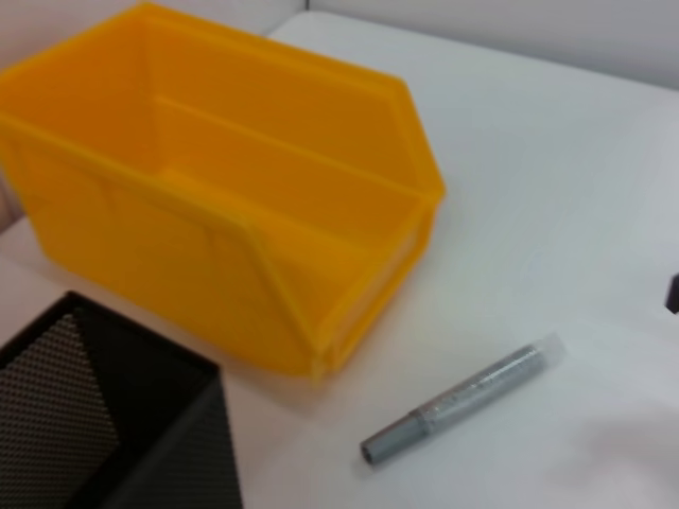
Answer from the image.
From the viewpoint of this photo, point column 526, row 463 is 12.2 in away.
The estimated depth of point column 197, row 478 from the camera is 9.0 in.
Measured point to point, point column 526, row 463 and point column 197, row 478 are 6.4 in apart.
Relative to point column 582, row 330, point column 494, row 180 is further back by 4.0 in.
Between point column 613, row 233 and point column 582, row 330, the distance is 3.7 in.
Point column 613, row 233 appears at a camera distance of 17.0 in.
Checking point column 500, row 186 against point column 427, row 102, the one with less depth is point column 500, row 186.
